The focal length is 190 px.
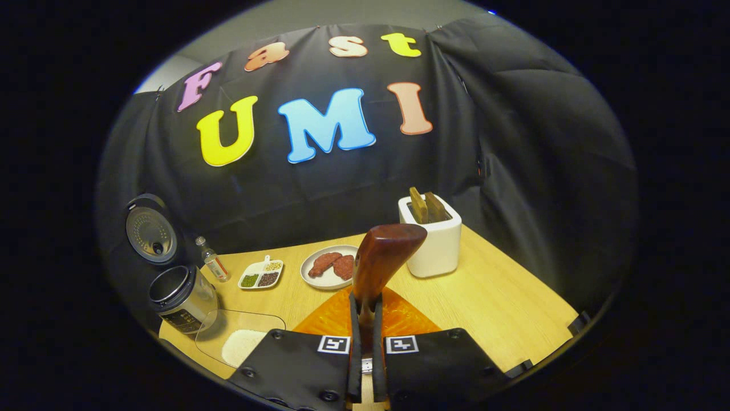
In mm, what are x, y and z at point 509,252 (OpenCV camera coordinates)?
(675, 225, 638)

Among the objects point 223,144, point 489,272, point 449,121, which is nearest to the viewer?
point 489,272

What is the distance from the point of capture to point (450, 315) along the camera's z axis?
0.267m

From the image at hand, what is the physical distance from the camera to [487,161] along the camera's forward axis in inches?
27.37

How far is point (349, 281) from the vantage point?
41.3cm

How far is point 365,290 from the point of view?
99mm

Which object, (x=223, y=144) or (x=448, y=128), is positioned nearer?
(x=223, y=144)

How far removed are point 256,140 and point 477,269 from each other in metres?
0.871

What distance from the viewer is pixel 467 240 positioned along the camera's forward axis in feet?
1.617

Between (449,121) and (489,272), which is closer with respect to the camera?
(489,272)

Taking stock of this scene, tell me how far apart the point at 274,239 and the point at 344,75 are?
84.6 cm

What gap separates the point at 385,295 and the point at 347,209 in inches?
23.79

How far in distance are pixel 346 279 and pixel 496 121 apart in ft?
3.025

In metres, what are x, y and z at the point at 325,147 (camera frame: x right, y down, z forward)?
(-0.149, -0.261, 0.632)

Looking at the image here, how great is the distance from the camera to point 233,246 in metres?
0.665

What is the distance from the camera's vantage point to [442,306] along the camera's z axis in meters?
0.295

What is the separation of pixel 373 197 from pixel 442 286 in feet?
1.511

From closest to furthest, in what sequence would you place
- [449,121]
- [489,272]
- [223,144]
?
[489,272]
[223,144]
[449,121]

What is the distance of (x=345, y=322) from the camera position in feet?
0.281

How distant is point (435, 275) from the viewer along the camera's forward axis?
392 millimetres

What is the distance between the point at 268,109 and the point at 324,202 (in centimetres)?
50.2

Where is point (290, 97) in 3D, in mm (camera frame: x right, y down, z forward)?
(-300, -505, 555)
